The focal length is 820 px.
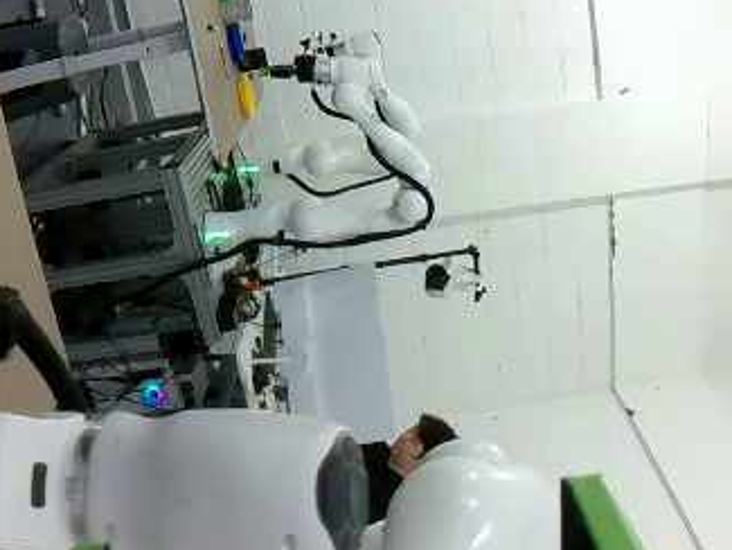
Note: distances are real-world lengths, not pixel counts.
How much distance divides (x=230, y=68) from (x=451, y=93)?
81.03 inches

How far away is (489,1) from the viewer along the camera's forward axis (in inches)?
167.13

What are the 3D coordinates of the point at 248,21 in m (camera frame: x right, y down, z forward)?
(-0.431, -0.951, 2.943)

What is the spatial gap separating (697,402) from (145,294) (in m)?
3.525

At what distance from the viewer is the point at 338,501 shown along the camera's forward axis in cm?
38.7

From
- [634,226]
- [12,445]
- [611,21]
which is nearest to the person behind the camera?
[12,445]

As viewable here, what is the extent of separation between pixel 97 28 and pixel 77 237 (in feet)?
5.602

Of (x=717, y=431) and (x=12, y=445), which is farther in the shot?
(x=717, y=431)

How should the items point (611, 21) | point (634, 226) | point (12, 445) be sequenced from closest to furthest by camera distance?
point (12, 445) → point (611, 21) → point (634, 226)

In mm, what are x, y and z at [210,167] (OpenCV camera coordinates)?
(-551, -383, 2863)

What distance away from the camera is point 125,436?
388mm

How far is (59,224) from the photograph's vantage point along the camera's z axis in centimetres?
276.0

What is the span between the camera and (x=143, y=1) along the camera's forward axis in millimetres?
4173

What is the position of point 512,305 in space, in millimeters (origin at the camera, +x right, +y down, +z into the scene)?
(900, 184, 4964)

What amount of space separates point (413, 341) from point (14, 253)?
424.3cm

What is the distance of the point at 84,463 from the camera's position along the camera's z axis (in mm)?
382

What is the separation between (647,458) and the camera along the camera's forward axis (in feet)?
14.409

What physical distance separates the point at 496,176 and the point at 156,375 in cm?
253.9

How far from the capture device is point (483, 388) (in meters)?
5.195

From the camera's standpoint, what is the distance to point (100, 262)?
103.65 inches

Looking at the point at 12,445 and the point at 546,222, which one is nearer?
the point at 12,445

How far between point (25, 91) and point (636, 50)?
3.214 m

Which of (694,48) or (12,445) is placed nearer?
(12,445)
